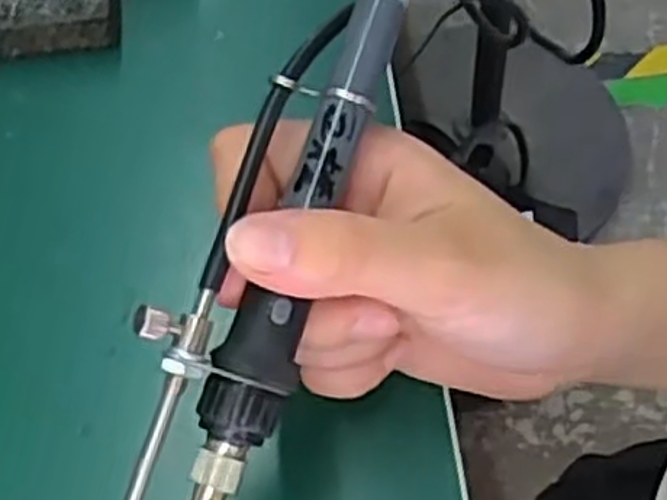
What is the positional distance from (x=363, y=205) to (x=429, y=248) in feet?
0.093

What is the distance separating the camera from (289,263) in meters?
0.225

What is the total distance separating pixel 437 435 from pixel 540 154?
947mm

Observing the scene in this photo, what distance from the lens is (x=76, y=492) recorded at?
285mm

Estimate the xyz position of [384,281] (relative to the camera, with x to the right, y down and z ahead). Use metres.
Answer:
(0.012, 0.007, 0.231)

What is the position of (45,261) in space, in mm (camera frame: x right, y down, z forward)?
(-96, 4, 326)

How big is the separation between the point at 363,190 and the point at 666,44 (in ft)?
3.917

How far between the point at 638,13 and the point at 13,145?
3.870 ft

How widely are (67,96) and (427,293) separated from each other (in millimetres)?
187

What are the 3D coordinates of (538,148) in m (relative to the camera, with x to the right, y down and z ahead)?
(0.256, -0.127, 1.191)

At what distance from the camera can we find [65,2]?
0.369 m

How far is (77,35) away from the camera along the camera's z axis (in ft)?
1.164

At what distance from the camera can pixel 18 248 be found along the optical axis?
32.6 cm

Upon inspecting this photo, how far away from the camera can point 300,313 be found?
23.3cm

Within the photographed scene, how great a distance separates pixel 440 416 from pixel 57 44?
7.69 inches

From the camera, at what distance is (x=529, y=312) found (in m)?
0.243

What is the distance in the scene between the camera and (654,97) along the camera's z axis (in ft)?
4.154

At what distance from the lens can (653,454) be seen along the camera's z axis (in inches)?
18.28
